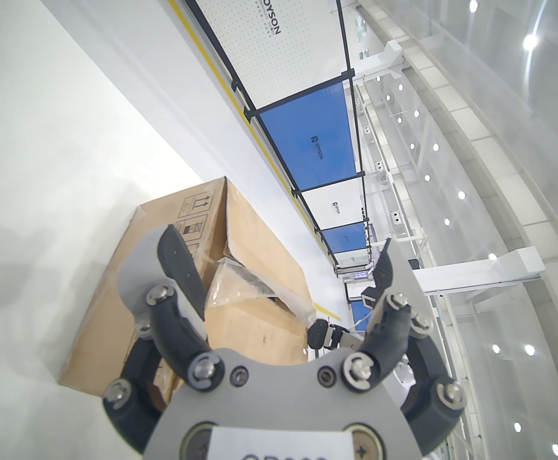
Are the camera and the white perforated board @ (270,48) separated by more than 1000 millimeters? yep
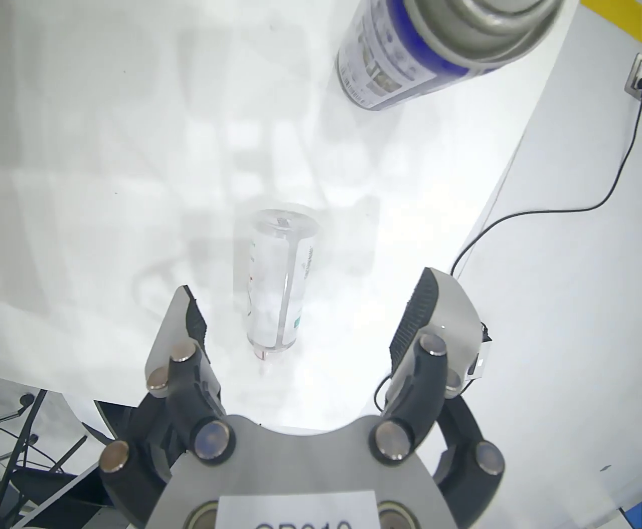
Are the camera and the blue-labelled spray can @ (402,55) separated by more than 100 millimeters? nope
